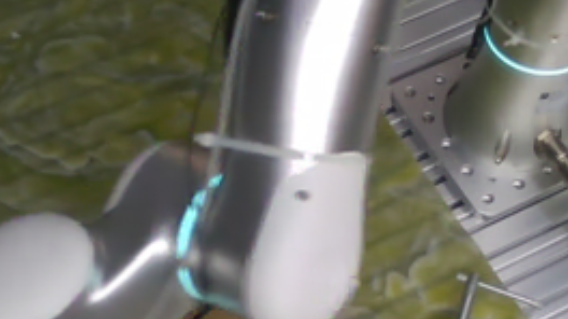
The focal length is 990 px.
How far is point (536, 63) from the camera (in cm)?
107.0
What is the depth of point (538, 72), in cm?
108.1
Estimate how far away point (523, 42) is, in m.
1.052
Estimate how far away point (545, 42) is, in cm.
104.1
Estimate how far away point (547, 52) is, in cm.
105.4
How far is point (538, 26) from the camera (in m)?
1.027
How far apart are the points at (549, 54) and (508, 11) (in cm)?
6.4
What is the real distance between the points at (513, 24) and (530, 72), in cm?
6.2
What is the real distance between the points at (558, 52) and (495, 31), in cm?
7.2
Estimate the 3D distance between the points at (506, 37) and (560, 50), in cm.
5.9
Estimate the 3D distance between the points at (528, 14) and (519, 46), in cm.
4.6
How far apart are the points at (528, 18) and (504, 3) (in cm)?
3.4
